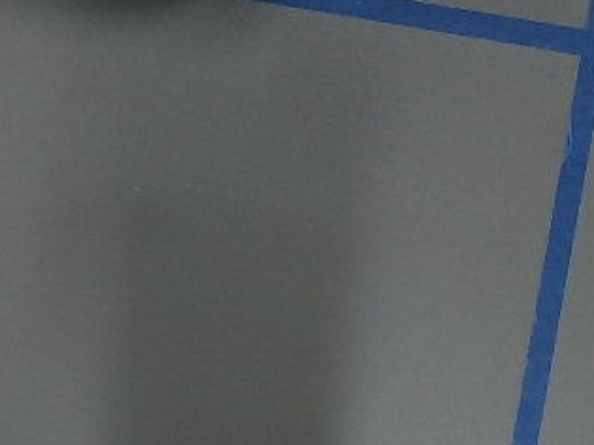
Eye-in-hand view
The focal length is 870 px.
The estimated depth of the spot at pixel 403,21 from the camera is 0.333 m.
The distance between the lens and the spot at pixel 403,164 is 0.336 m.
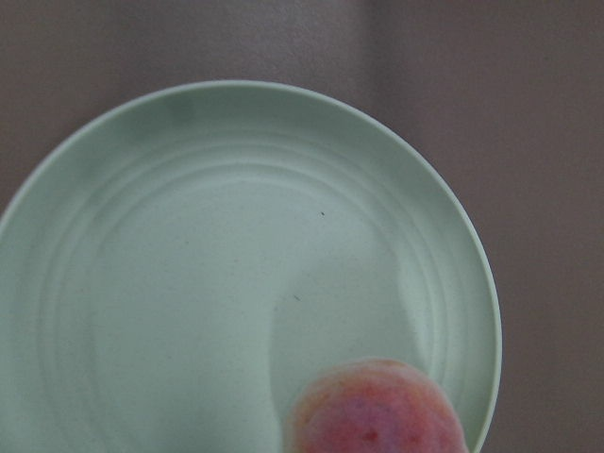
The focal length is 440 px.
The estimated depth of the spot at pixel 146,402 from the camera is 0.204 m.
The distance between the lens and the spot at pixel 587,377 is 0.230 m.
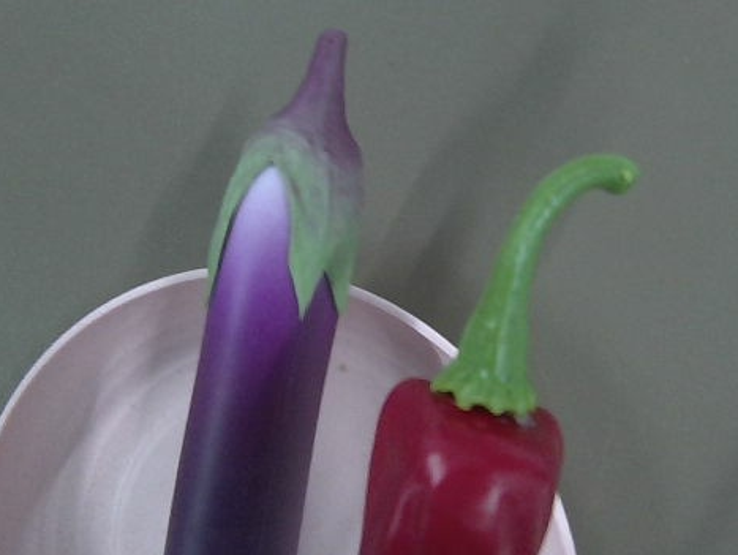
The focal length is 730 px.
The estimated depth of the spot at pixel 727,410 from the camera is 0.227 m.
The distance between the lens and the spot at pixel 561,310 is 0.236 m.
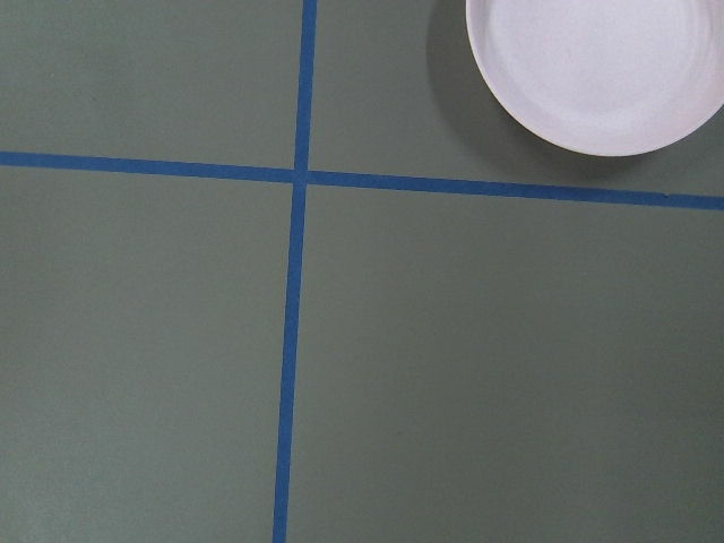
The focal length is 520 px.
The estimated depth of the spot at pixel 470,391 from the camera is 0.387 m.
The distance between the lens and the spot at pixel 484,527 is 0.390 m.
